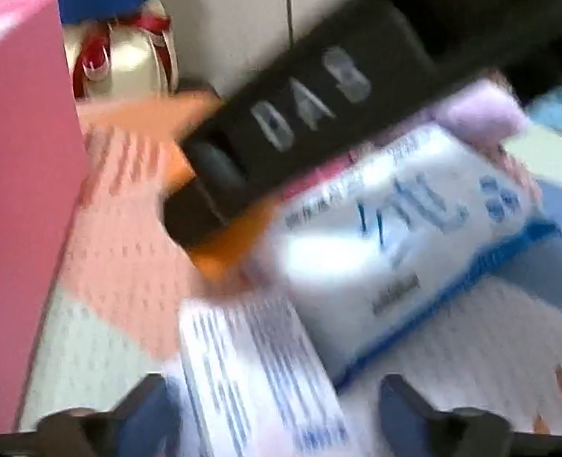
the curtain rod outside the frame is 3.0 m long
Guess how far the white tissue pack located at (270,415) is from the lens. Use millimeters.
139 millimeters

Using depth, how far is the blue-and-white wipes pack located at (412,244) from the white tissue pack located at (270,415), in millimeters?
95 millimeters

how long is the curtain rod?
3.0 m

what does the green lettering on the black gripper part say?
the lettering is white, and reads "das"

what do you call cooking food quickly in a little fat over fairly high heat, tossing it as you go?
sautéing

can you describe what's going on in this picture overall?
it's a blurry close-up of a few items lying on a patterned cloth, including a white package with blue edging and a smaller pale one with printed lines. a black gripper part with white letters reaches in from the upper right, and something pink stands along the left side.

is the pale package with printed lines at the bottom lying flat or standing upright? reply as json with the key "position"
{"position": "lying flat"}

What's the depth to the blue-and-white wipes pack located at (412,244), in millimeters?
206 millimeters

